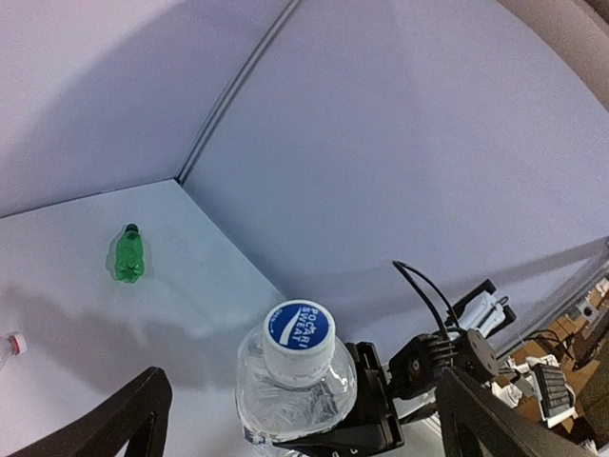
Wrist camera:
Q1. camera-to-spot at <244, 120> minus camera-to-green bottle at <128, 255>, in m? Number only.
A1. 0.285

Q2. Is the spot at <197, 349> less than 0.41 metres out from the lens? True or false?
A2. false

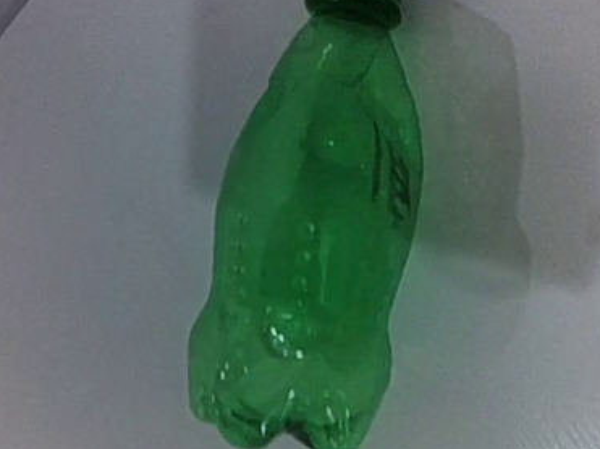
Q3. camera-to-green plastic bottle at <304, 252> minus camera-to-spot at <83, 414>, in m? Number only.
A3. -0.107

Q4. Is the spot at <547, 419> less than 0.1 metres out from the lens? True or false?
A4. false

